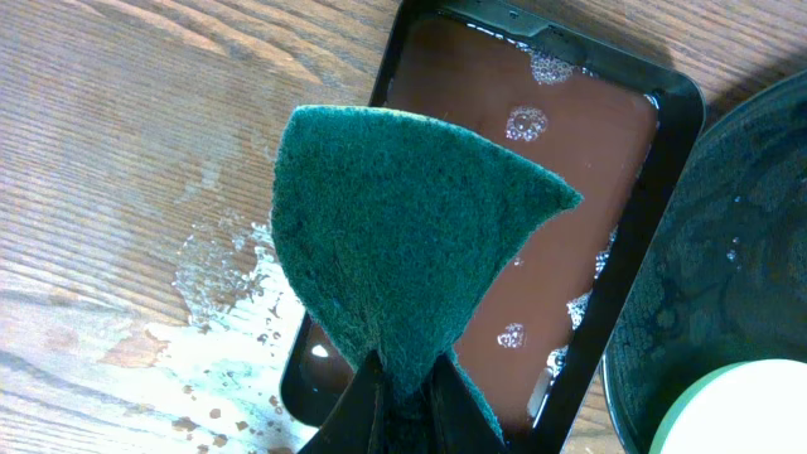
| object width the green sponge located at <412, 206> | 5.9 centimeters. |
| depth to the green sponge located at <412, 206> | 8.9 centimeters. |
